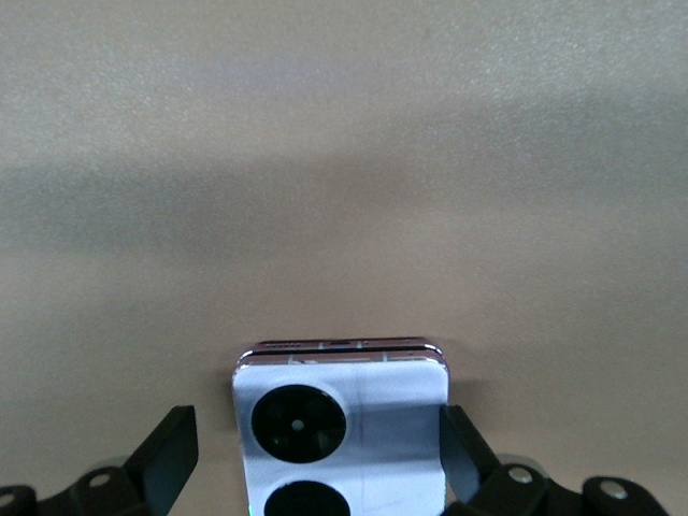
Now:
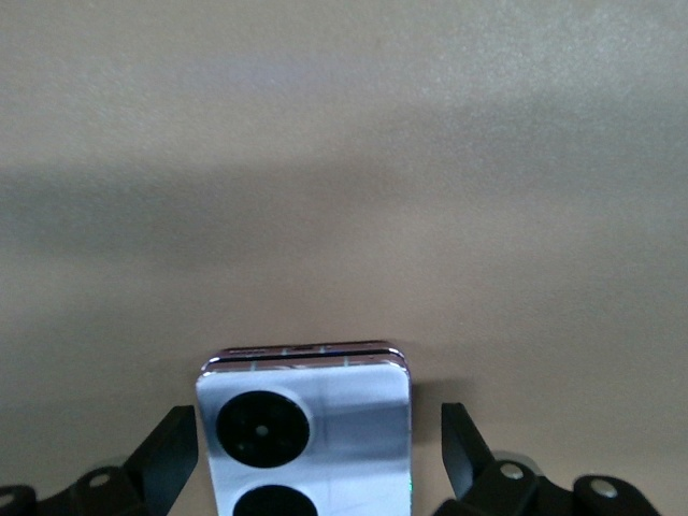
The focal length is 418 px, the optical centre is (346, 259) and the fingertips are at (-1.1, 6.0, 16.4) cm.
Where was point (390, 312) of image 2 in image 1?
[428, 309]
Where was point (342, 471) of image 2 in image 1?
[377, 468]
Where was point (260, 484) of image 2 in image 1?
[293, 479]
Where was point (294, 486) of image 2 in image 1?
[327, 482]
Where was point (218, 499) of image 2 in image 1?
[250, 493]
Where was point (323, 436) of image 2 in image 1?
[359, 432]
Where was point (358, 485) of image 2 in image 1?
[392, 483]
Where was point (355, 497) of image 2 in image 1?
[388, 495]
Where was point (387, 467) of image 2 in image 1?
[423, 465]
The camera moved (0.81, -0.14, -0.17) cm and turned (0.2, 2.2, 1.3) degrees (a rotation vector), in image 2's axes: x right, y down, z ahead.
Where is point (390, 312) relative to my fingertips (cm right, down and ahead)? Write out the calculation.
Match in image 1: (428, 309)
Lens distortion: small
With the camera's turn undone = (428, 309) rotated by (-0.2, -2.2, -1.3) degrees = (413, 308)
Disparity in x = 413 - 390 = 23 px
Pixels from centre = 413 - 346 = 67 px
Depth = (focal length * move right - pixels from centre * move ahead) / disparity = (418 * 0.81 - 67 * (-0.17)) / 23 = (338.58 - (-11.39)) / 23 = 349.97 / 23 = 15.2 cm
Right of the camera = (x - centre x) * depth / focal length = (390 - 346) * 15.2 / 418 = 1.6 cm
Down from the camera = (y - centre y) * depth / focal length = (312 - 259) * 15.2 / 418 = 1.9 cm
From the fingertips = (right, down, depth) - fingertips = (1.6, 1.9, 15.2) - (-1.1, 6.0, 16.4) = (2.7, -4.1, -1.2) cm
Between the fingers? no
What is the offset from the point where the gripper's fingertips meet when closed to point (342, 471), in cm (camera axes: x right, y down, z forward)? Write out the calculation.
Match in image 1: (377, 468)
Lens distortion: small
With the camera's turn undone = (377, 468) rotated by (-0.2, -2.2, -1.3) degrees = (366, 469)
Disparity in x = 366 - 342 = 24 px
Pixels from centre = 366 - 346 = 20 px
Depth = (focal length * move right - pixels from centre * move ahead) / disparity = (418 * 0.81 - 20 * (-0.17)) / 24 = (338.58 - (-3.4)) / 24 = 341.98 / 24 = 14.2 cm
Right of the camera = (x - centre x) * depth / focal length = (342 - 346) * 14.2 / 418 = -0.1 cm
Down from the camera = (y - centre y) * depth / focal length = (471 - 259) * 14.2 / 418 = 7.2 cm
From the fingertips = (right, down, depth) - fingertips = (-0.1, 7.2, 14.2) - (-1.1, 6.0, 16.4) = (1.0, 1.2, -2.2) cm
Between the fingers? maybe
